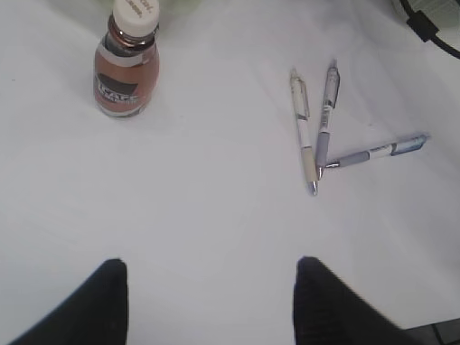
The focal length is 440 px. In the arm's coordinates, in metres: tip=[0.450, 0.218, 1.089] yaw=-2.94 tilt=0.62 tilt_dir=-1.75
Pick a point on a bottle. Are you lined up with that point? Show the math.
Bottle: at (126, 56)
Spot straight below the gripper: (120, 272)
Offset right in the picture ~ -0.012 m
Offset up in the picture ~ 0.167 m
Picture right, in the arm's axes = (cos(yaw), sin(yaw)) = (cos(-2.94), sin(-2.94)) = (-0.980, -0.200)
Picture up, in the arm's axes = (-sin(yaw), cos(yaw)) = (0.200, -0.980)
Move = offset right * picture right + offset up * picture up = -0.012 * (-0.980, -0.200) + 0.167 * (0.200, -0.980) = (0.045, -0.161) m
New position = tip + move = (0.450, 0.218) + (0.045, -0.161) = (0.495, 0.057) m
Distance to move = sqrt(0.045**2 + (-0.161)**2) = 0.167 m
Lined up (within 0.02 m)? 0.167 >= 0.02, so no
